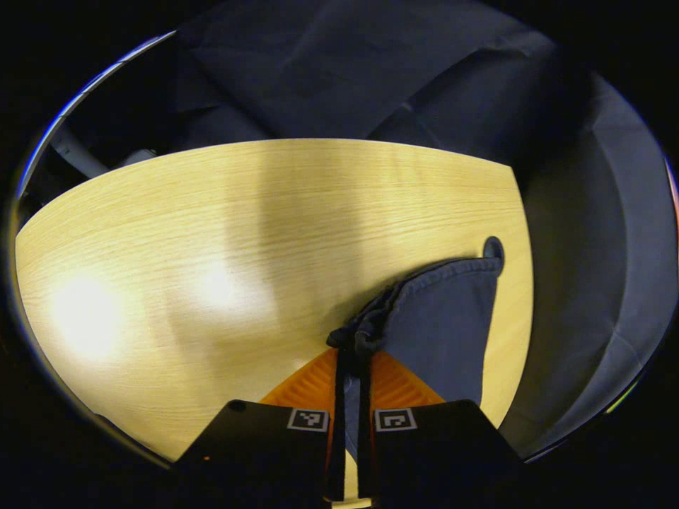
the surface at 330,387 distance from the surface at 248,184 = 13.4 centimetres.
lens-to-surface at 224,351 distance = 12.3 centimetres.
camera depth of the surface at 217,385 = 11.8 centimetres.
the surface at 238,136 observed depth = 64.5 centimetres.
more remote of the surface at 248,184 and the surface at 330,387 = The surface at 248,184.
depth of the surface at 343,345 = 12.9 centimetres.
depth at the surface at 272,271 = 13.5 centimetres.
